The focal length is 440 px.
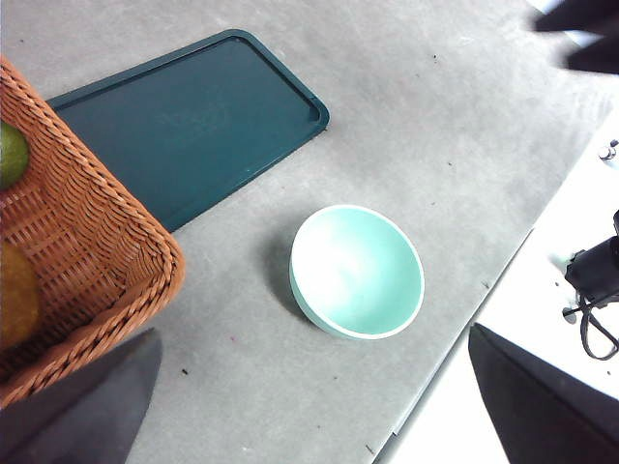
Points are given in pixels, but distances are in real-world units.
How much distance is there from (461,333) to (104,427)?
0.396 m

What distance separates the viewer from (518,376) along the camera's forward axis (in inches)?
3.72

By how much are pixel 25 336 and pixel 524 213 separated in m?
0.531

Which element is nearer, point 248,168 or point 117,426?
point 117,426

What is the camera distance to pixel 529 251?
1.712 ft

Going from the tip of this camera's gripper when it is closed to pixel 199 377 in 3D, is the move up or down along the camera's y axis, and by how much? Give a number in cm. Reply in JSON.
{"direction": "down", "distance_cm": 8.0}

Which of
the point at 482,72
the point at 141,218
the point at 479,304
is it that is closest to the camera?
the point at 141,218

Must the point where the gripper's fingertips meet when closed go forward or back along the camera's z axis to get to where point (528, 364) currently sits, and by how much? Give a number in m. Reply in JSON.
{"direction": "back", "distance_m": 0.028}

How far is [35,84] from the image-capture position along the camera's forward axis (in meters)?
0.399

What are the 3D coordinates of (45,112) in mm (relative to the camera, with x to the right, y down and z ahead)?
(-198, -88, 322)

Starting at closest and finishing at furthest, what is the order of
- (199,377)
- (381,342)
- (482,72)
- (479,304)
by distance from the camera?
1. (199,377)
2. (381,342)
3. (479,304)
4. (482,72)

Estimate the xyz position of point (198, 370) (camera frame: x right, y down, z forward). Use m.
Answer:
(-0.090, 0.105, 0.336)

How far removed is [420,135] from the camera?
555mm

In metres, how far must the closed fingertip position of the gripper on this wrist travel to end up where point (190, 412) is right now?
0.241

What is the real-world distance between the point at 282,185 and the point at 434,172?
0.199 m

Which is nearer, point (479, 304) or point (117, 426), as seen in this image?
point (117, 426)

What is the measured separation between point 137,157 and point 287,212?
5.71 inches

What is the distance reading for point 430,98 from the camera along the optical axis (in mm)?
599

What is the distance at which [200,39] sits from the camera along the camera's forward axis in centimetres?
49.9

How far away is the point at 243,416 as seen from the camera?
33.2 cm

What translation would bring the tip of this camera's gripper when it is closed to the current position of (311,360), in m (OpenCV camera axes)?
(-0.005, 0.078, 0.247)

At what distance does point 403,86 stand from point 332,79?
10.7 cm

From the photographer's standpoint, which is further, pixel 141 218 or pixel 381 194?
pixel 381 194

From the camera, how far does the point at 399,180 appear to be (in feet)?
1.659

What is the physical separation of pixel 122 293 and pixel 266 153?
19.8 cm

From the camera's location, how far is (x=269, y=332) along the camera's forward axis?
36.9 centimetres

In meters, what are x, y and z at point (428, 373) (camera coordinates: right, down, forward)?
(0.103, 0.129, 0.404)
